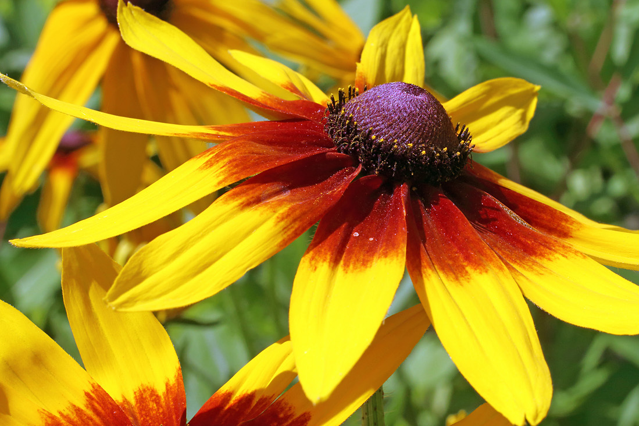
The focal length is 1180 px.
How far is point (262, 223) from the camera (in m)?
0.14
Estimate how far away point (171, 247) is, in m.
0.14
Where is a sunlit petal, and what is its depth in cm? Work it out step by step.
Pixel: (477, 309)
Edges: (415, 191), (535, 423)
Apparent size = sqrt((535 - 415)^2 + (423 - 191)^2) = 261 px
Physical size ≈ 3.1 cm
Distance = focal length * physical size / apparent size = 1180 * 3.1 / 261 = 14.0 cm
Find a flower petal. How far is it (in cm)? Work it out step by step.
Pixel: (189, 185)
Edges: (15, 244), (323, 134)
Apparent size = sqrt((323 - 15)^2 + (244 - 134)^2) = 327 px
Physical size ≈ 4.1 cm
Distance = focal length * physical size / apparent size = 1180 * 4.1 / 327 = 14.8 cm
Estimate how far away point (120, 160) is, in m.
0.21
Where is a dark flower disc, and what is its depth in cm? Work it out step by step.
Pixel: (399, 134)
Edges: (327, 109), (467, 158)
Apparent size = sqrt((467 - 327)^2 + (158 - 109)^2) = 148 px
Physical size ≈ 2.1 cm
Distance = focal length * physical size / apparent size = 1180 * 2.1 / 148 = 16.7 cm
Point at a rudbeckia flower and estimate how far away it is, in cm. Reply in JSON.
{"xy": [382, 217], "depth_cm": 15.5}
